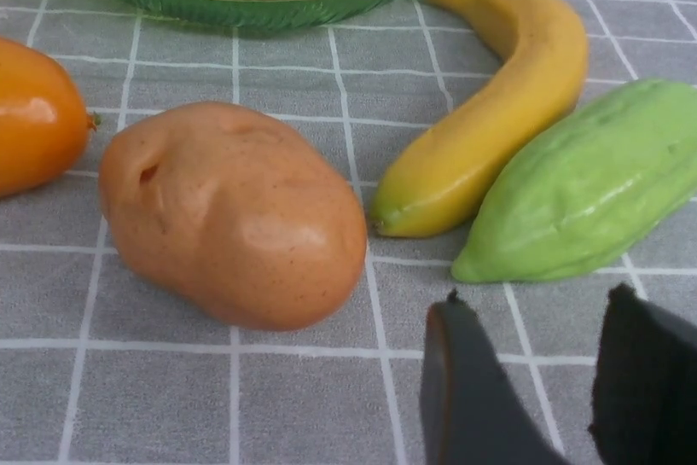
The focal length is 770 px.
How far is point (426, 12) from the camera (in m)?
0.41
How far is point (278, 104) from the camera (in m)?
0.34
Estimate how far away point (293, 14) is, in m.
0.36
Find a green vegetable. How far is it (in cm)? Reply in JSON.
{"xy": [597, 179], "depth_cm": 25.8}
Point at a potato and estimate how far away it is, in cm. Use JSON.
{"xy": [229, 213], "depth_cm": 21.8}
